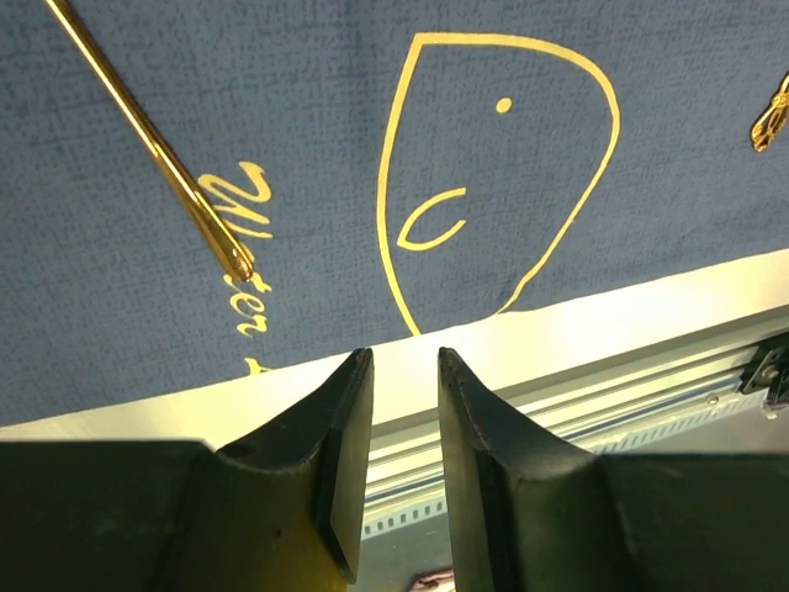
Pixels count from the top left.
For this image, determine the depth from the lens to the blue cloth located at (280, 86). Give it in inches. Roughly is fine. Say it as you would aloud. six inches
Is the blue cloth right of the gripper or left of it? left
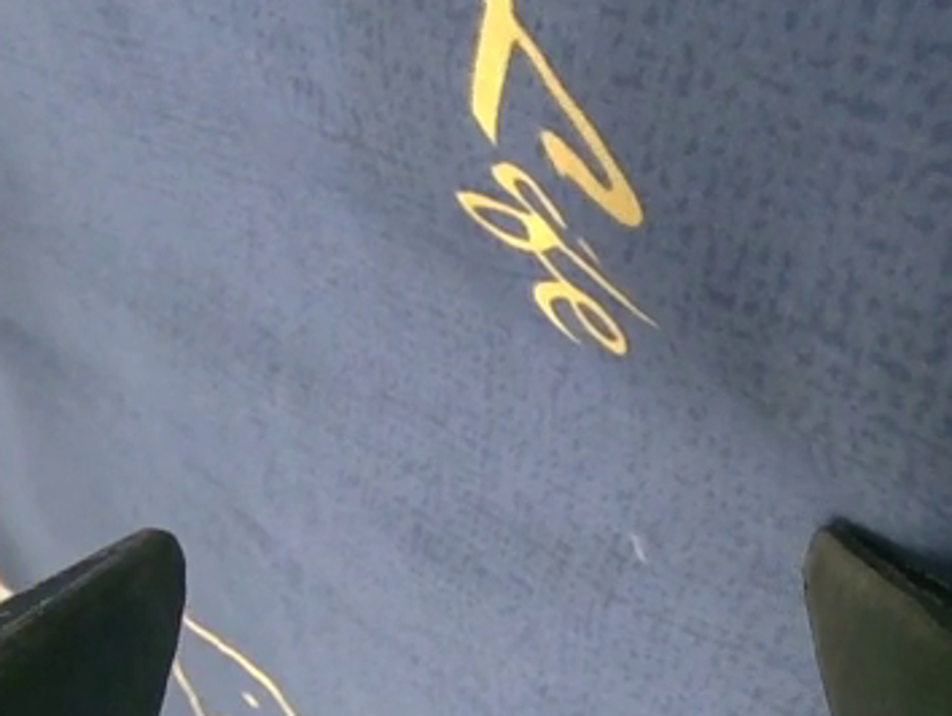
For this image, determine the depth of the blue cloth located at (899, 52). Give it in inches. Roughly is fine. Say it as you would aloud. four inches
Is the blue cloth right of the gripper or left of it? right
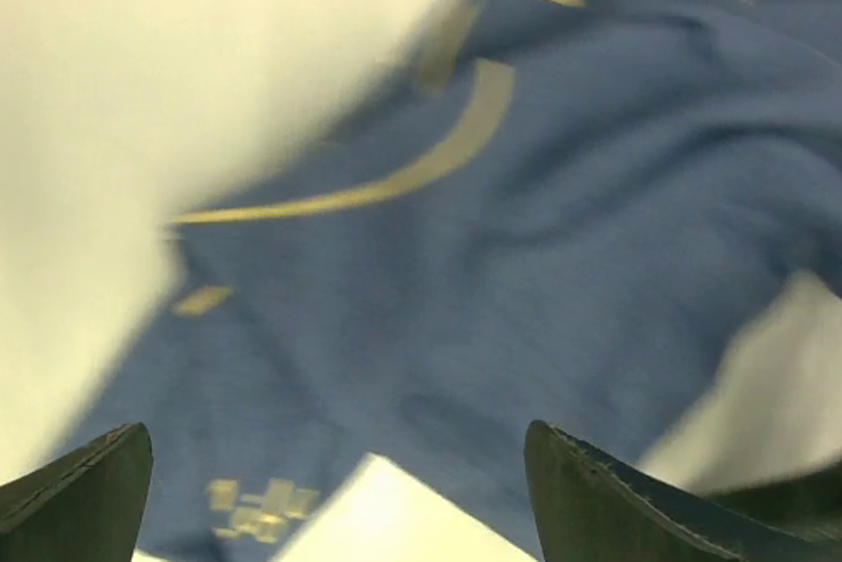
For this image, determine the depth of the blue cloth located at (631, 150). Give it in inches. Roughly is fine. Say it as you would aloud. twelve inches
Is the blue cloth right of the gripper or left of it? right
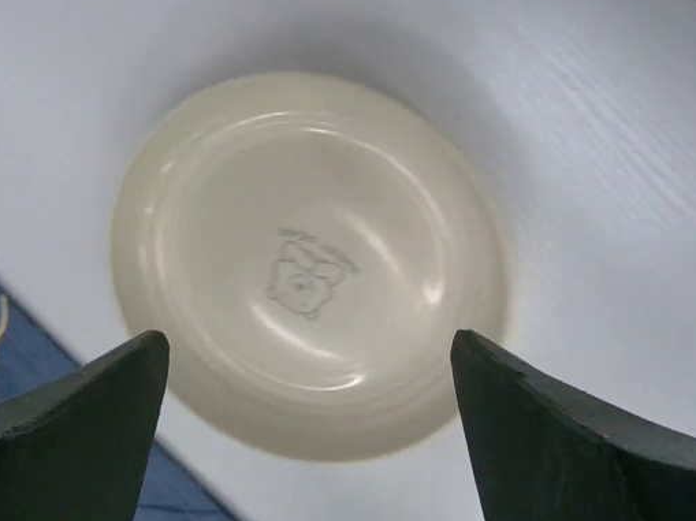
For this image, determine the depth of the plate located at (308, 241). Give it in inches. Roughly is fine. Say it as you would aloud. eleven inches
